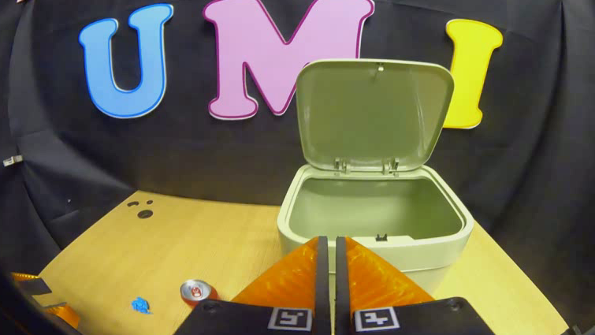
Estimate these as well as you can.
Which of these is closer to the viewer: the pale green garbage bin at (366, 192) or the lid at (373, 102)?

lid

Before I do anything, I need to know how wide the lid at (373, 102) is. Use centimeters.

19.4

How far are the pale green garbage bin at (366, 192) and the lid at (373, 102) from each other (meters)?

0.164

